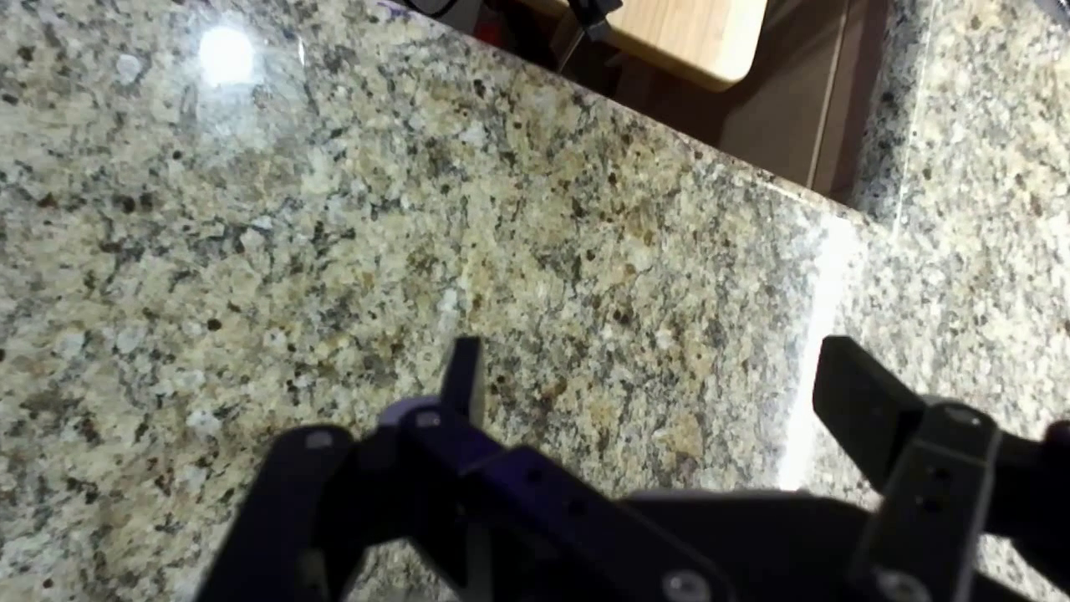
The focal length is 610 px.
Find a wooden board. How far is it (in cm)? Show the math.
Location: (678, 29)
Edge pixels: (612, 44), (756, 44)
Size in the image = 756 − 612 = 144 px
Real size ≈ 10.4 cm
Depth = focal length × real size ÷ size in the image = 610 × 10.4 ÷ 144 = 44.1 cm
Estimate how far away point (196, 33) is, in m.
0.269
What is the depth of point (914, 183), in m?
0.379
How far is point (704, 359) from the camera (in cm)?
32.3
